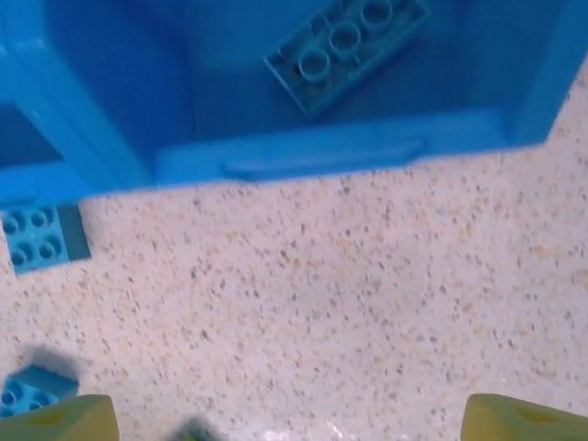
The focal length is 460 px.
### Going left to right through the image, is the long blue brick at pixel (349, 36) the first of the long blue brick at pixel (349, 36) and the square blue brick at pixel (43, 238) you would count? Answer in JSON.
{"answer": "no"}

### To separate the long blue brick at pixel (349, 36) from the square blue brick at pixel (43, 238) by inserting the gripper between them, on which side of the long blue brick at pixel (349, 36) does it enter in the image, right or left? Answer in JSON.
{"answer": "left"}

